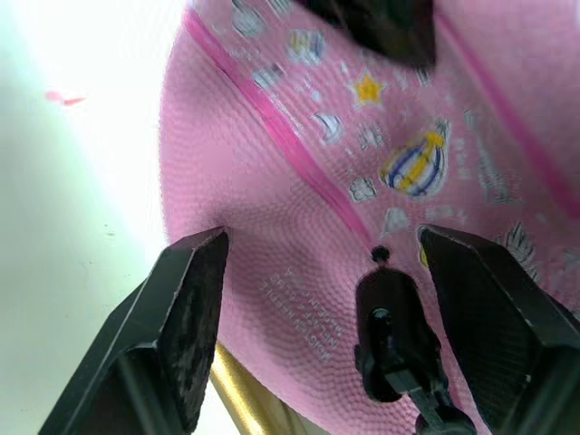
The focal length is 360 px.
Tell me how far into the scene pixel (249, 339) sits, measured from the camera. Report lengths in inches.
4.1 in
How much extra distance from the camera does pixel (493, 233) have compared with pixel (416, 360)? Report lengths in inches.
0.9 in
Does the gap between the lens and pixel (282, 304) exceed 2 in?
yes
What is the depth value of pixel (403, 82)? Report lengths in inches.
3.4 in
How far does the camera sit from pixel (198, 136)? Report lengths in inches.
3.8 in
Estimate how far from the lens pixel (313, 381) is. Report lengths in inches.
4.0 in
